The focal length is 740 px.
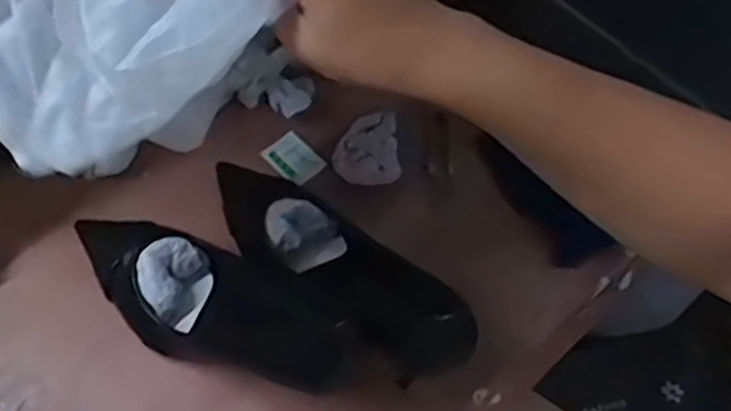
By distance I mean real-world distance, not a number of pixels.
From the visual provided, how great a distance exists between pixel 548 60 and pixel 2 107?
27.5 centimetres

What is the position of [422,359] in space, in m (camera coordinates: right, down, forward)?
(0.031, 0.089, 0.444)

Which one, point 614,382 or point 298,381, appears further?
point 614,382

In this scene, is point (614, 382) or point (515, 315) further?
point (614, 382)

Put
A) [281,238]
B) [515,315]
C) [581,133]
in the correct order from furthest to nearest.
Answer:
[515,315], [281,238], [581,133]

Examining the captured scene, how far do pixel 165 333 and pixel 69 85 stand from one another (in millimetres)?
205

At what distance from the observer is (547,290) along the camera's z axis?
22.45 inches

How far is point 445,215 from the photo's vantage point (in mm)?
598

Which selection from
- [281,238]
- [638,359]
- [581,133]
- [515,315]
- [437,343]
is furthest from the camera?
[638,359]

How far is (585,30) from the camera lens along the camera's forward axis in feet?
1.99

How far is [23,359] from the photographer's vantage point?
1.602 ft

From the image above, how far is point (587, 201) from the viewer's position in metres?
0.40

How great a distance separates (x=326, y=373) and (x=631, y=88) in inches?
8.93

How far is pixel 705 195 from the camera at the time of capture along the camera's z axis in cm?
37.2

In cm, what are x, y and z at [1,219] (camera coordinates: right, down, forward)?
(-28.5, 1.2, 54.6)

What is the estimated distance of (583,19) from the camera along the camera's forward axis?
607 mm

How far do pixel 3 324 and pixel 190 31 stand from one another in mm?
293

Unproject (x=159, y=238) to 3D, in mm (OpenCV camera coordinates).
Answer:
(-142, 23, 499)

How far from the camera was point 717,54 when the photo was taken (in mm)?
557

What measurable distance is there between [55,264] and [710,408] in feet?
3.31

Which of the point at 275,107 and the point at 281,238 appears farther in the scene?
the point at 275,107

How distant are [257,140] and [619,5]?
0.29 meters

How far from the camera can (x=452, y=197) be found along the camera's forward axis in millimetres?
609
